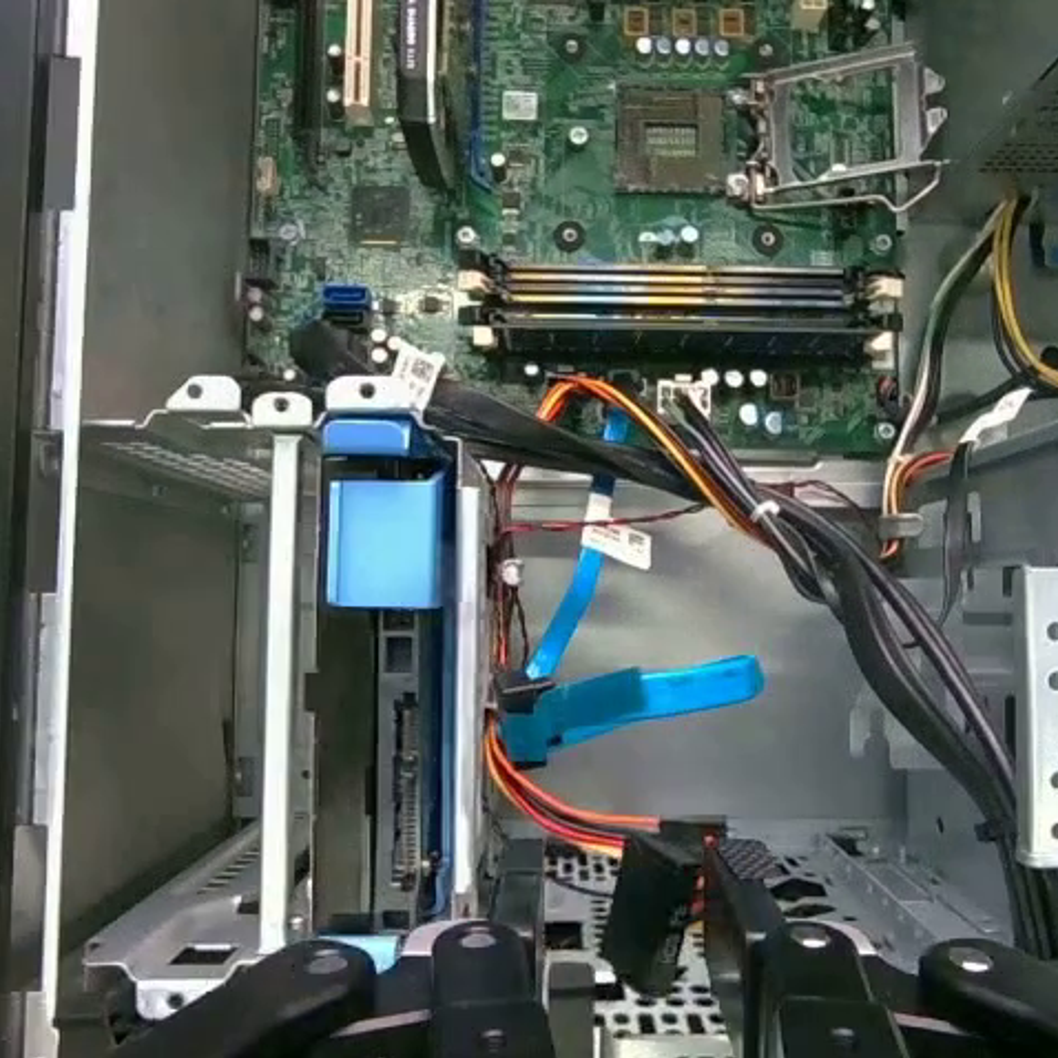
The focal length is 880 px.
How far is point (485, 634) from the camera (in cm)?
23.4
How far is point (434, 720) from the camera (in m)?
0.191
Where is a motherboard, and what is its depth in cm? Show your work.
Pixel: (505, 187)
Edges: (251, 227), (897, 227)
Size in pixels = 897 − 251 = 646 px
Real size ≈ 24.3 cm
Depth = focal length × real size / size in pixels = 880 × 24.3 / 646 = 33.1 cm
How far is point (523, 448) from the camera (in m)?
0.265
